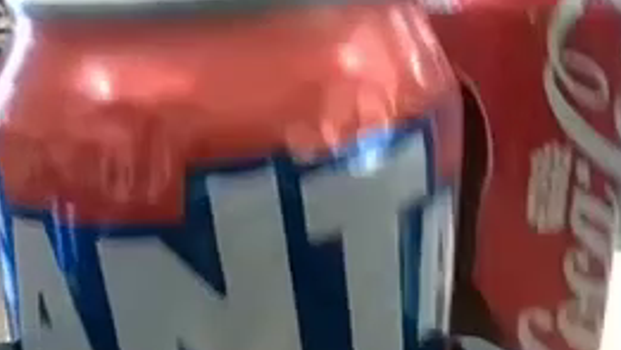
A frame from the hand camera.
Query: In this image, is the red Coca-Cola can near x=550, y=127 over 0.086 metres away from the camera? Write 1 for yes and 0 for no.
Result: 1
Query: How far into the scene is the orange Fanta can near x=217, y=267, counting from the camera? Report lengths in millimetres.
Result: Around 83 millimetres.
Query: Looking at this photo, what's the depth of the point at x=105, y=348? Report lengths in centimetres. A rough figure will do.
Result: 8 centimetres.
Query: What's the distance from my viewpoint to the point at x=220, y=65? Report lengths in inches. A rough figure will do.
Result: Roughly 3 inches.
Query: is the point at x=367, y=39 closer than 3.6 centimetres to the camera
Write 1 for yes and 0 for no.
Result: 0
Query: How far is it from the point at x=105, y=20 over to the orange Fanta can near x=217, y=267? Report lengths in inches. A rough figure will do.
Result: Close to 1 inch.
